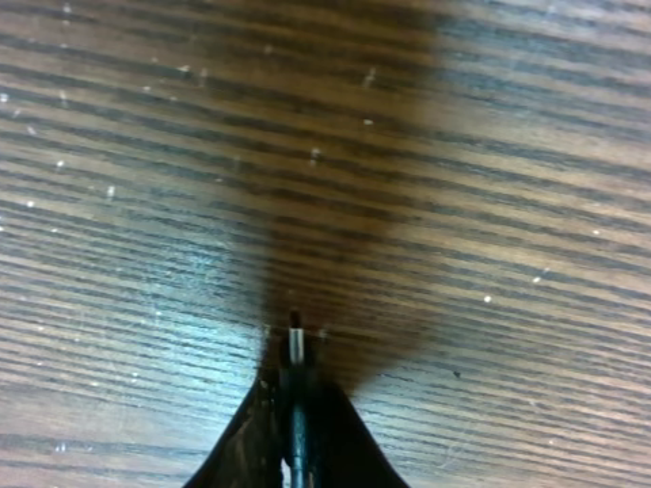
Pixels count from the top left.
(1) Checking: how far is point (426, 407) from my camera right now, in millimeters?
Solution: 98 millimeters.
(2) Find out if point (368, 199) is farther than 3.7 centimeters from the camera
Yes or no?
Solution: Yes.
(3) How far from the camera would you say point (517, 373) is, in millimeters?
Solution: 93 millimeters.
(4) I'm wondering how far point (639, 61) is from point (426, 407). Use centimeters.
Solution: 7.5 centimeters.
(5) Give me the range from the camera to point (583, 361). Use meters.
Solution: 0.091 meters.
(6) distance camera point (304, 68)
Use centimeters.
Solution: 6.7 centimeters.
